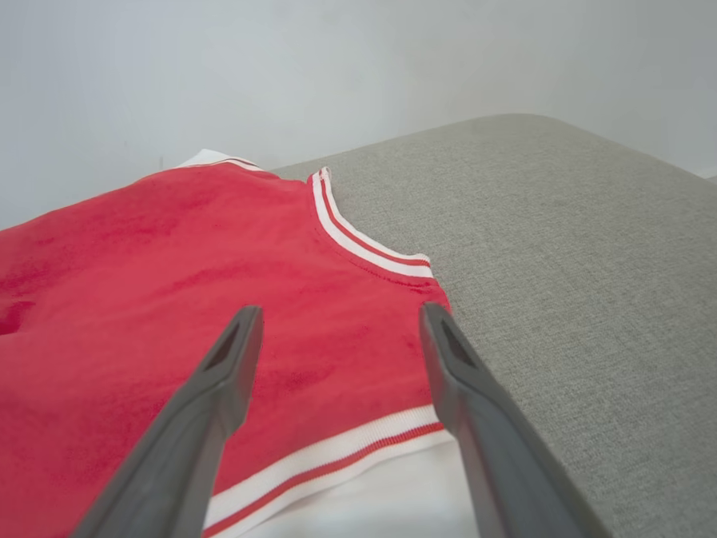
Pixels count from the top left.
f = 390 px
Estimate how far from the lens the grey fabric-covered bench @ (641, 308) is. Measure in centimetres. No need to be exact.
It's roughly 18cm from the lens.
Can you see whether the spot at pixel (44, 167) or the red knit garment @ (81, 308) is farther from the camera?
I think the spot at pixel (44, 167).
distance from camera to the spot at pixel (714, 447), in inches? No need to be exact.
It's 5in away.
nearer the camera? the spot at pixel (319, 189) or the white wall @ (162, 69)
Closer: the spot at pixel (319, 189)
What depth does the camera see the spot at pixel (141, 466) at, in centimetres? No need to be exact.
It's about 6cm away.
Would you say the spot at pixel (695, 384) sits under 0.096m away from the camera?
Nope.
